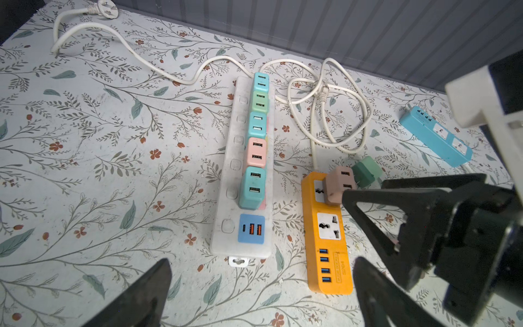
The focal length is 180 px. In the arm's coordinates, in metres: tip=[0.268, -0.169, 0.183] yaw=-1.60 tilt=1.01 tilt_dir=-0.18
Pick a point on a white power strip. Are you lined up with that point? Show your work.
White power strip: pixel (226, 245)
Spot straight below the gripper: (230, 271)
Offset right in the image: about -0.010 m
Offset up in the image: about 0.026 m
Image right, in the arm's axes = (cos(yaw), sin(yaw)) = (cos(-1.60), sin(-1.60)) = (-0.029, -1.000)
Image up, in the arm's axes = (-sin(yaw), cos(yaw)) = (1.000, -0.029)
Move = offset right * image right + offset up * image up = -0.010 * (-0.029, -1.000) + 0.026 * (1.000, -0.029) = (0.026, 0.009) m
Goal = tip + move = (0.268, -0.169) + (0.026, 0.009) = (0.294, -0.160) m
Length of the move = sqrt(0.026^2 + 0.009^2) = 0.028 m
Lined up (within 0.02 m)? 0.028 >= 0.02, so no
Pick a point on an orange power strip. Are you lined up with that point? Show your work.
Orange power strip: pixel (329, 276)
Spot straight below the gripper: (230, 271)
Offset right in the image: about 0.125 m
Offset up in the image: about -0.004 m
Image right, in the arm's axes = (cos(yaw), sin(yaw)) = (cos(-1.60), sin(-1.60)) = (-0.029, -1.000)
Image up, in the arm's axes = (-sin(yaw), cos(yaw)) = (1.000, -0.029)
Move = offset right * image right + offset up * image up = 0.125 * (-0.029, -1.000) + (-0.004) * (1.000, -0.029) = (-0.008, -0.125) m
Goal = tip + move = (0.268, -0.169) + (-0.008, -0.125) = (0.260, -0.294) m
Length of the move = sqrt((-0.008)^2 + (-0.125)^2) = 0.125 m
Lined up (within 0.02 m)? 0.125 >= 0.02, so no
